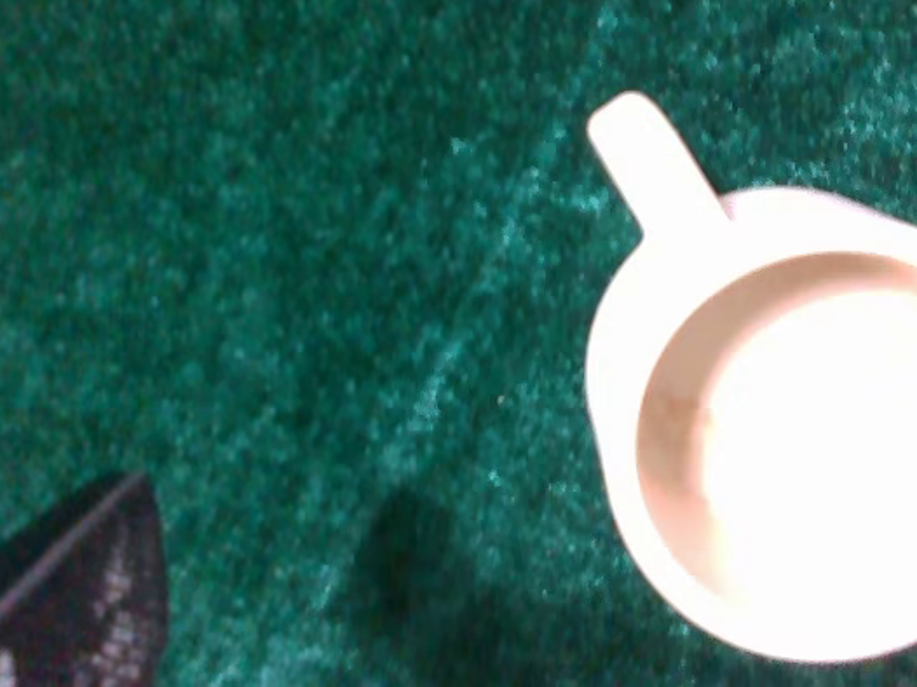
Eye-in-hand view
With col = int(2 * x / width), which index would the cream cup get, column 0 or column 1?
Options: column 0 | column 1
column 1
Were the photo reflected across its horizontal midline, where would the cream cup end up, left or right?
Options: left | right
right
